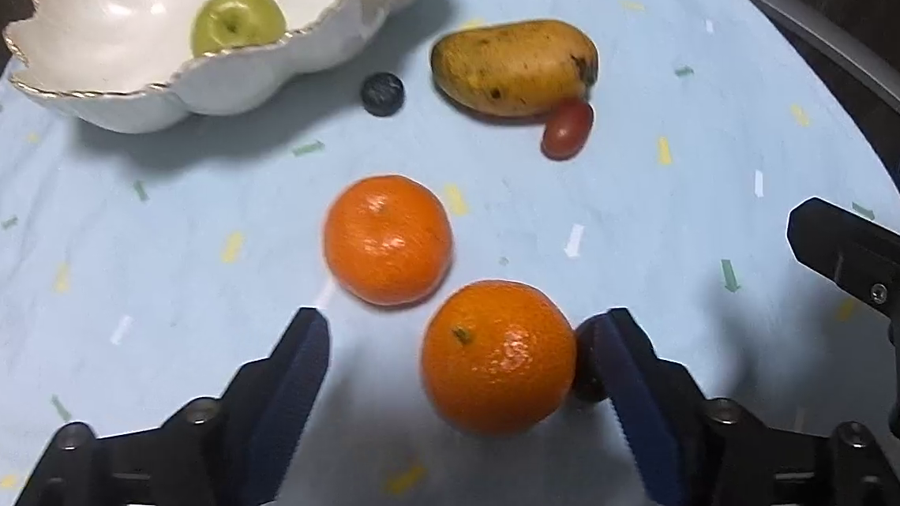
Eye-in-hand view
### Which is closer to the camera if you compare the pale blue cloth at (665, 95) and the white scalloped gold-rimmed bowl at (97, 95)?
the white scalloped gold-rimmed bowl

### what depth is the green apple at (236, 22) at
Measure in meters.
0.194m

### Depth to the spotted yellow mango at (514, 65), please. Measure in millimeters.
195mm

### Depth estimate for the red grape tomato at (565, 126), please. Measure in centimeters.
19.9cm

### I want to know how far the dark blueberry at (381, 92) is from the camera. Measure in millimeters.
216mm

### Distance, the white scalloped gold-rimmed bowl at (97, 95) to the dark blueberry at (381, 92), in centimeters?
12.5cm

